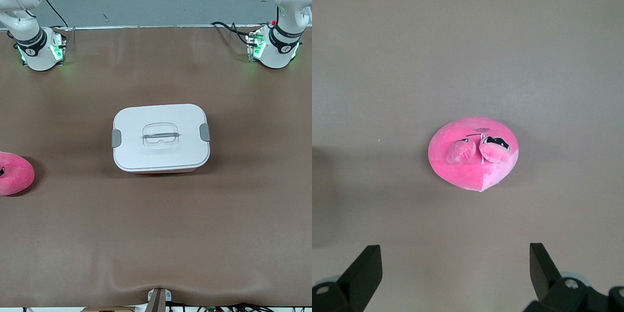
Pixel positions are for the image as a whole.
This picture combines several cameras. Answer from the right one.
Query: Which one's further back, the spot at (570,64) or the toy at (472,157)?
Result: The spot at (570,64)
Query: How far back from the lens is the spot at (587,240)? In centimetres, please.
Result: Approximately 64.5 centimetres
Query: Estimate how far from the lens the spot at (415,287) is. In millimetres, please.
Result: Approximately 664 millimetres
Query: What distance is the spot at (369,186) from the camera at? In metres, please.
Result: Approximately 0.625 metres
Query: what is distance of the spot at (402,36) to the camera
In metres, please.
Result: Approximately 0.574 metres
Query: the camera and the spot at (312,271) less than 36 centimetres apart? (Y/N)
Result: N
